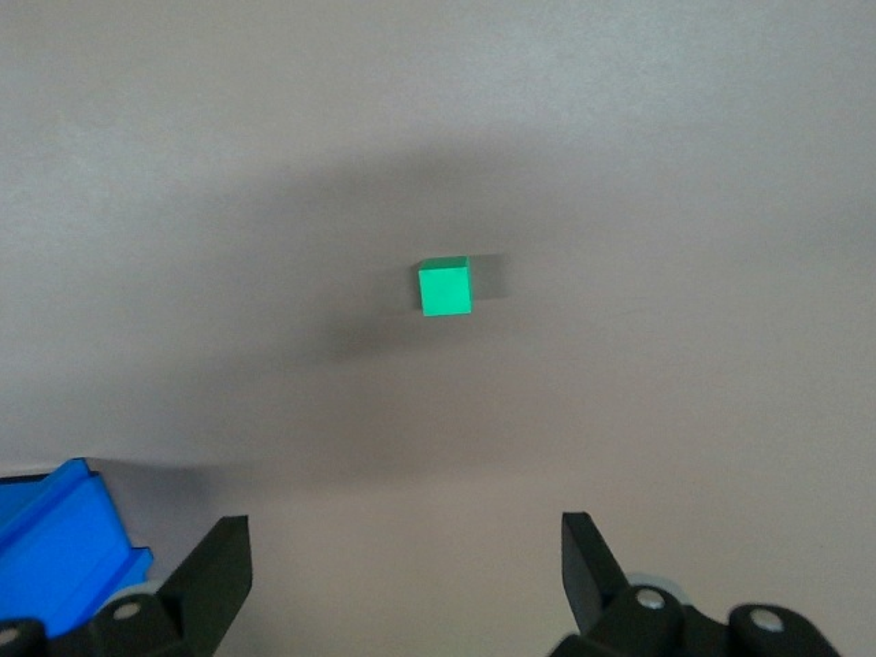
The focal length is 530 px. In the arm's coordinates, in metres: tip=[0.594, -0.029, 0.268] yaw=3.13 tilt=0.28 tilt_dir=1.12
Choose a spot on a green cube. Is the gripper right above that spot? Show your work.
Green cube: pixel (445, 277)
Spot straight below the gripper: (462, 296)
Error right in the picture ≈ -0.012 m
Error up in the picture ≈ 0.014 m
Picture right, in the arm's axes = (cos(yaw), sin(yaw)) = (cos(3.13), sin(3.13)) = (-1.000, 0.012)
Picture up, in the arm's axes = (-sin(yaw), cos(yaw)) = (-0.012, -1.000)
Move = error right × picture right + error up × picture up = -0.012 × (-1.000, 0.012) + 0.014 × (-0.012, -1.000) = (0.012, -0.014) m
Goal = tip + move = (0.594, -0.029) + (0.012, -0.014) = (0.606, -0.043) m
Distance to move = √(0.012² + (-0.014)²) = 0.018 m
Lined up (within 0.02 m)? 0.018 < 0.02, so yes
